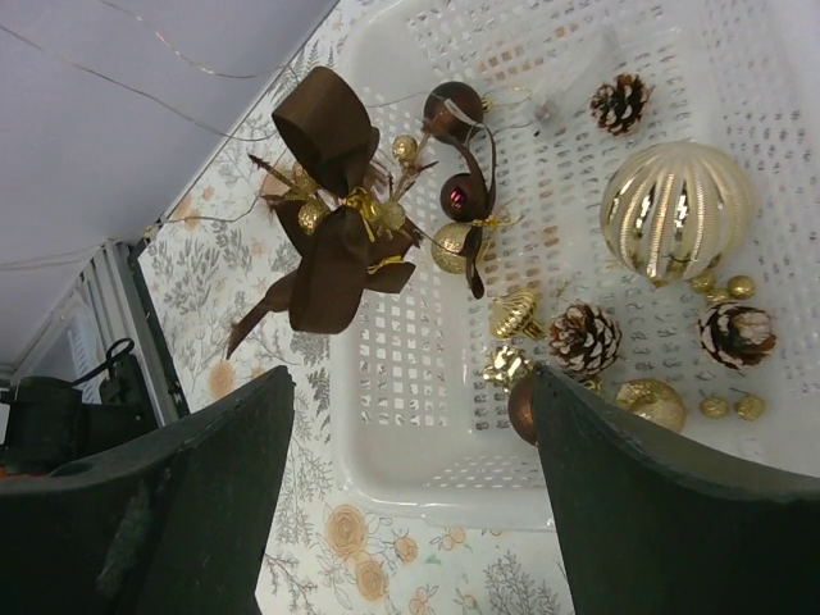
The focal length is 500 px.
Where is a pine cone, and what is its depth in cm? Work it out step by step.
Position in the image: (584, 338)
Opposite edges: (559, 315), (609, 365)
Size in the image = sqrt((609 - 559)^2 + (365 - 315)^2) = 71 px
True size: about 4.1 cm
Depth = focal length * true size / size in the image = 500 * 4.1 / 71 = 28.9 cm
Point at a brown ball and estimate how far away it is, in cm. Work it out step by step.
Position in the image: (440, 118)
Opposite edges: (433, 136), (472, 87)
Size in the image = sqrt((472 - 433)^2 + (136 - 87)^2) = 63 px
True size: about 4.6 cm
Depth = focal length * true size / size in the image = 500 * 4.6 / 63 = 36.5 cm
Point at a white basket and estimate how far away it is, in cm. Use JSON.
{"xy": [426, 442], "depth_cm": 33.2}
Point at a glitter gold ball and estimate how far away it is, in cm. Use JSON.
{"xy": [741, 288], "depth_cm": 28.0}
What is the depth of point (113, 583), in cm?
6.5
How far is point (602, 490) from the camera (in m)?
0.093
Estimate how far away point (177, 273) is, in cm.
60.7
